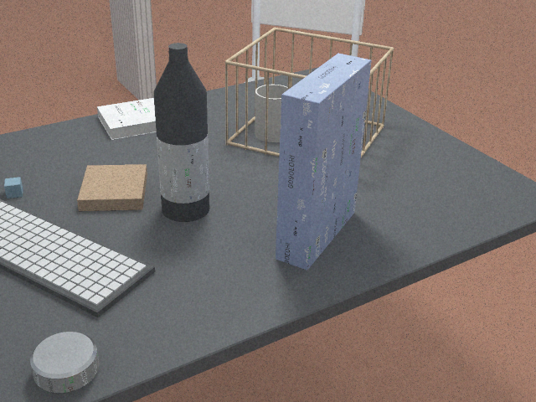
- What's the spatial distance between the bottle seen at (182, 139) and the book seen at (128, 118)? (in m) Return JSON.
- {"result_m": 0.42}
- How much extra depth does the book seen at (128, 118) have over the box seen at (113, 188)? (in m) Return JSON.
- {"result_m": 0.25}
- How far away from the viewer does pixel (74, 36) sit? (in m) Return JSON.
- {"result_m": 4.40}
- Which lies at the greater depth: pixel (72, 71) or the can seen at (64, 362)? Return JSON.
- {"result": "pixel (72, 71)"}
